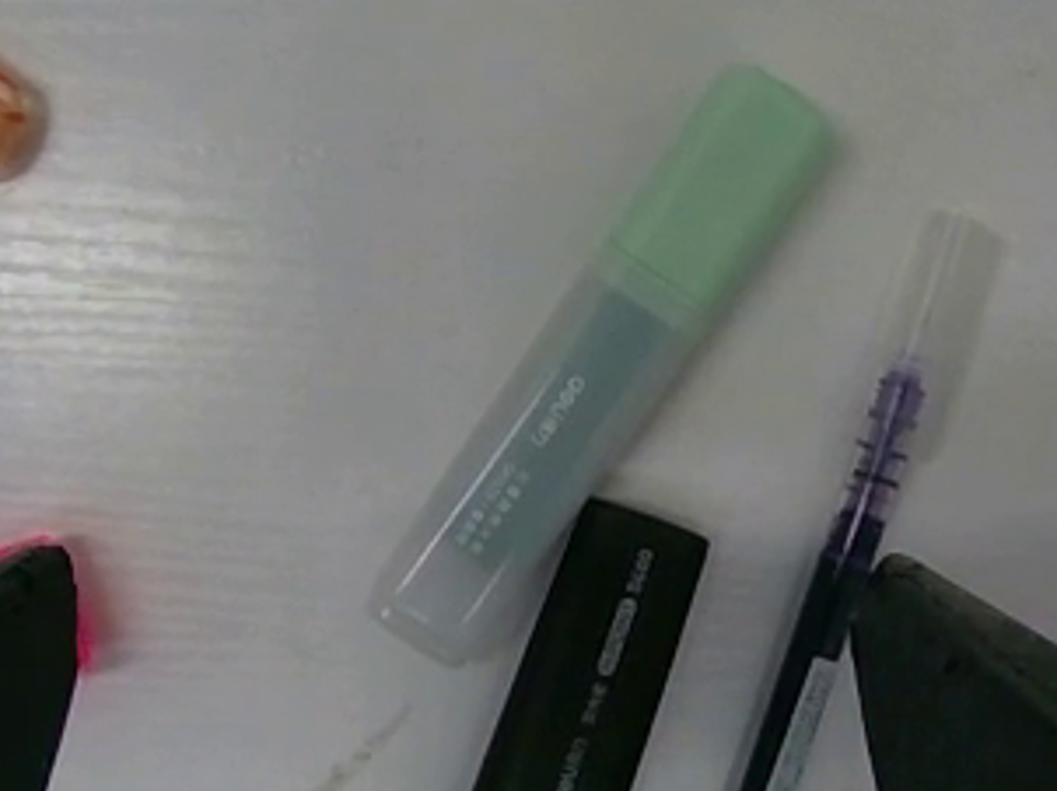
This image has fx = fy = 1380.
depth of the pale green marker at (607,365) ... 9.4 inches
